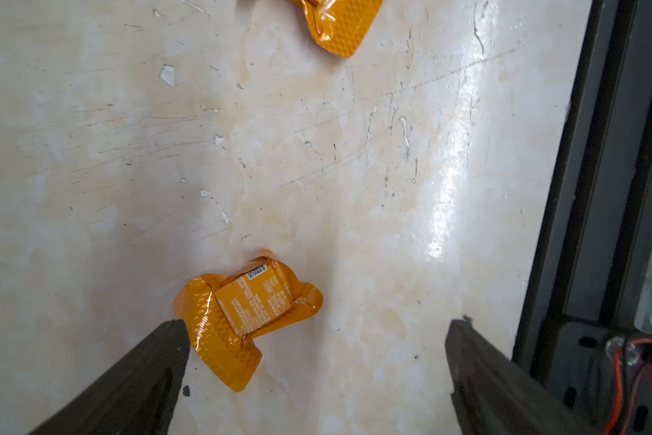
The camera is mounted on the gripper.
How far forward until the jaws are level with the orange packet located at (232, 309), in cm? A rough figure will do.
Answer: 6 centimetres
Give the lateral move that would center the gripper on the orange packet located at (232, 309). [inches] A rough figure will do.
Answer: left 2 inches
